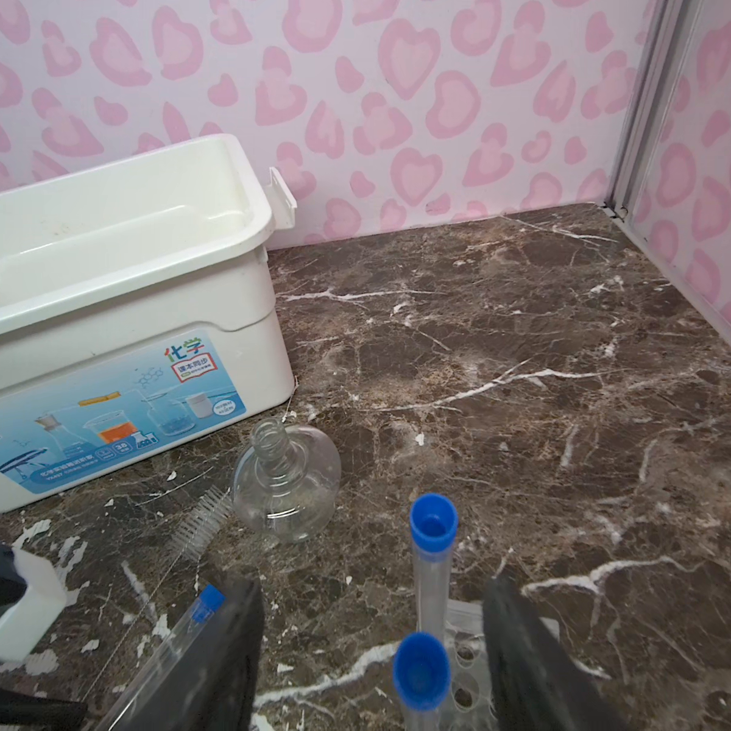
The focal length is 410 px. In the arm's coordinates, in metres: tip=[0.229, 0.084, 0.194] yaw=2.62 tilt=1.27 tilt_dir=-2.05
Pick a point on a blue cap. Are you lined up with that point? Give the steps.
Blue cap: pixel (420, 658)
Going straight down, the gripper lands at: (416, 723)
Offset right in the image ≈ 0.011 m
Offset up in the image ≈ -0.004 m
Image right, in the arm's axes = (cos(yaw), sin(yaw)) = (cos(2.62), sin(2.62)) = (-0.867, 0.498)
Image up, in the arm's axes = (-sin(yaw), cos(yaw)) = (-0.498, -0.867)
Move = offset right · image right + offset up · image up = 0.011 · (-0.867, 0.498) + (-0.004) · (-0.498, -0.867) = (-0.008, 0.009) m
Goal = tip + move = (0.229, 0.084) + (-0.008, 0.009) = (0.221, 0.093) m
Distance to move = √((-0.008)² + 0.009²) = 0.012 m
Lined up (within 0.02 m)? 0.012 < 0.02, so yes
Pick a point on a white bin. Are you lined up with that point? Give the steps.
White bin: pixel (46, 328)
Going straight down, the gripper lands at: (416, 723)
Offset right in the image ≈ -0.204 m
Offset up in the image ≈ 0.166 m
Image right, in the arm's axes = (cos(yaw), sin(yaw)) = (cos(2.62), sin(2.62)) = (-0.867, 0.498)
Image up, in the arm's axes = (-sin(yaw), cos(yaw)) = (-0.498, -0.867)
Move = offset right · image right + offset up · image up = -0.204 · (-0.867, 0.498) + 0.166 · (-0.498, -0.867) = (0.094, -0.246) m
Goal = tip + move = (0.229, 0.084) + (0.094, -0.246) = (0.323, -0.162) m
Distance to move = √(0.094² + (-0.246)²) = 0.263 m
Lined up (within 0.02 m)? 0.263 ≥ 0.02, so no
